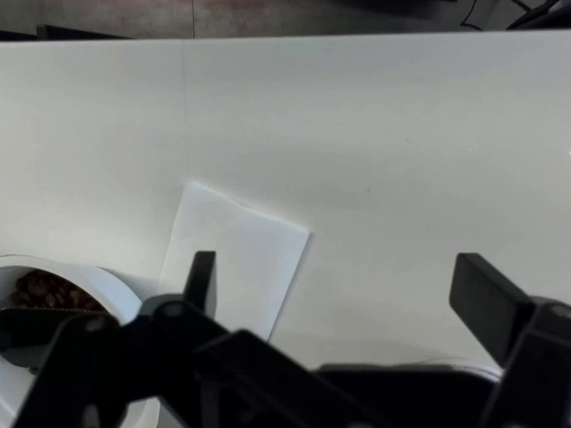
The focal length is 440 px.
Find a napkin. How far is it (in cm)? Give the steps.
Location: (255, 241)
Opposite edges: (170, 238), (288, 288)
Size in pixels = √((288 - 170)² + (288 - 238)²) = 128 px
Actual size ≈ 8.2 cm
Depth = focal length × actual size / size in pixels = 440 × 8.2 / 128 = 28.2 cm
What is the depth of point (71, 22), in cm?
122.8
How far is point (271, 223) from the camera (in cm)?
26.3
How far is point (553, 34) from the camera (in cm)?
19.7
